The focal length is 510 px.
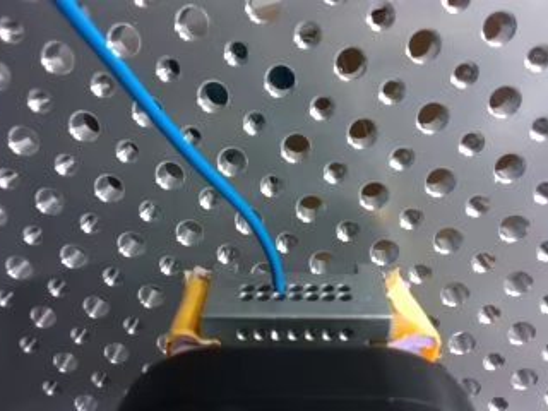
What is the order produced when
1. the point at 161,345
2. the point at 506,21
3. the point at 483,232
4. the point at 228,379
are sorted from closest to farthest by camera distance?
1. the point at 228,379
2. the point at 506,21
3. the point at 483,232
4. the point at 161,345

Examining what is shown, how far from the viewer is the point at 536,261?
0.539ft

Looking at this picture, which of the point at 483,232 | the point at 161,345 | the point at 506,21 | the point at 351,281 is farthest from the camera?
the point at 161,345

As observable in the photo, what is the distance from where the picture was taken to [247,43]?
14.5cm

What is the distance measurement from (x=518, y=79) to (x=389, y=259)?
0.215 feet

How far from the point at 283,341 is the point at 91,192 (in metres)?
0.09

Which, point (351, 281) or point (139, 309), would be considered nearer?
point (351, 281)

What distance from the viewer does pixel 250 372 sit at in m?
0.08

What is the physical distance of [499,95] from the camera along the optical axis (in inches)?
5.96

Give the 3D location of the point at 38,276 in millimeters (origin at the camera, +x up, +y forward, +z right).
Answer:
(-24, 177, -80)

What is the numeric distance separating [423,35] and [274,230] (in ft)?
0.24

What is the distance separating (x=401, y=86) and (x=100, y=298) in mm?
123

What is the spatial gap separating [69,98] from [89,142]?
14 mm

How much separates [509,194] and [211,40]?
0.10 m

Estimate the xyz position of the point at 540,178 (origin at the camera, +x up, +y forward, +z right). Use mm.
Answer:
(8, 154, 80)

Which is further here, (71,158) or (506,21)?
(71,158)

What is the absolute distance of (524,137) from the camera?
150 millimetres

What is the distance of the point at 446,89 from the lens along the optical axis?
0.480ft

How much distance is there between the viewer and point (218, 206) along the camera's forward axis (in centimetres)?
16.3

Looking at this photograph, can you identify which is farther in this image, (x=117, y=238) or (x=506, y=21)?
(x=117, y=238)

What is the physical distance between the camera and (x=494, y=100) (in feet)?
0.50

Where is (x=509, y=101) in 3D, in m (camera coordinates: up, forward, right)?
(0.030, 0.151, 0.069)

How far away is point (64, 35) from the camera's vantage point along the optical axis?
0.15 m
